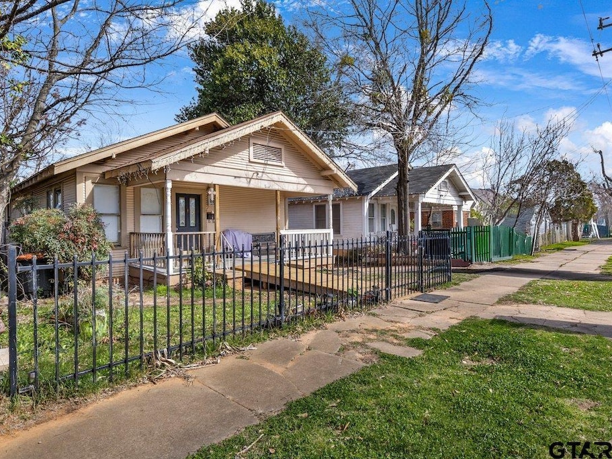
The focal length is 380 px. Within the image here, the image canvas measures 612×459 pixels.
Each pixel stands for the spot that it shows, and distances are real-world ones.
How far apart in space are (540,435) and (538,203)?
23163 mm

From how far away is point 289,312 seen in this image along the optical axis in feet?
20.5

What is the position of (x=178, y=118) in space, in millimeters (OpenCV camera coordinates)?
(-8150, -7063, 23963)

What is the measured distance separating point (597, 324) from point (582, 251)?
2290 cm

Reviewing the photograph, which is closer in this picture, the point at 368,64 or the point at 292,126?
the point at 292,126

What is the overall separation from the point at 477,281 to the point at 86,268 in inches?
431

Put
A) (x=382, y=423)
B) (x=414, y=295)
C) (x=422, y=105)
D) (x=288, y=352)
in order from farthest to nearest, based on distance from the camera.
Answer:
(x=422, y=105) → (x=414, y=295) → (x=288, y=352) → (x=382, y=423)

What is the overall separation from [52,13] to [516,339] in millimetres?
10324

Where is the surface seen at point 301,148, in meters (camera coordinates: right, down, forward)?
(-0.17, -3.08, 14.47)

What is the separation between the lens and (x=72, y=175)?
36.9ft

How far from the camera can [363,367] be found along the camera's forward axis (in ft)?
15.0

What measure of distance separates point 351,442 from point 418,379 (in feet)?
4.92

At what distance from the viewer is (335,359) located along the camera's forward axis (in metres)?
4.82

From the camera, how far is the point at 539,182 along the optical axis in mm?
20937

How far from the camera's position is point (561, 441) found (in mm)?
3045

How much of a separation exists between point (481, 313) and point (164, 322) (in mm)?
5876

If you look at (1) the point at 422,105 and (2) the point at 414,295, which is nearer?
(2) the point at 414,295

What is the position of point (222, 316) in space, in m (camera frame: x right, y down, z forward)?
(-1.51, 1.57, 6.77)

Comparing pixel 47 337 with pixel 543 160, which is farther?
pixel 543 160

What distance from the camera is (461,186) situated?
985 inches

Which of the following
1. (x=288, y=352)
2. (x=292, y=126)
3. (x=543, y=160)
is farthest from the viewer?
(x=543, y=160)

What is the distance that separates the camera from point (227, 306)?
7.76m

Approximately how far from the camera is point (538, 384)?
13.5 ft
